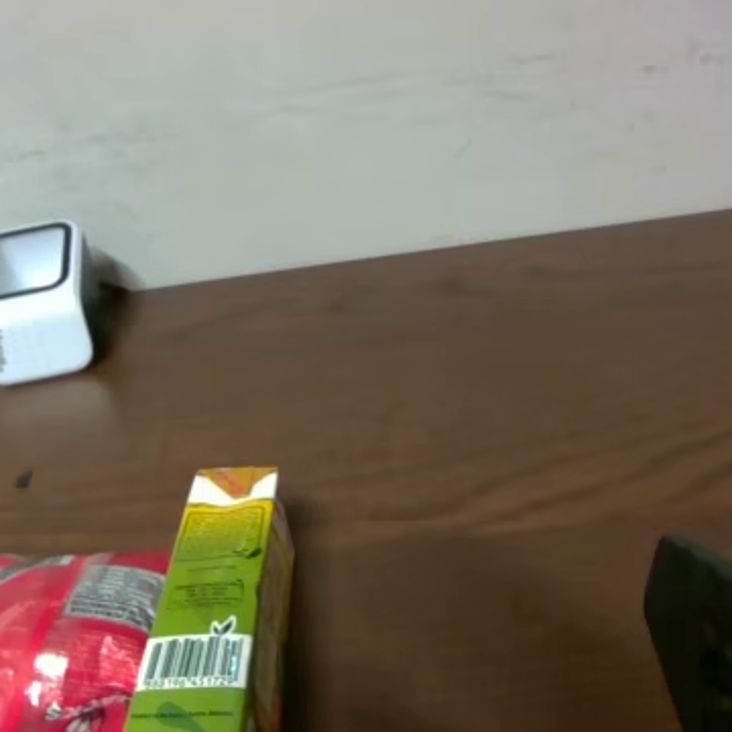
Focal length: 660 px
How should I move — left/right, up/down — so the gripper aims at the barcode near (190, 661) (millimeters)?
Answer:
left: 37, down: 107
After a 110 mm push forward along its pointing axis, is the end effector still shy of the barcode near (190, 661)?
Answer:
nope
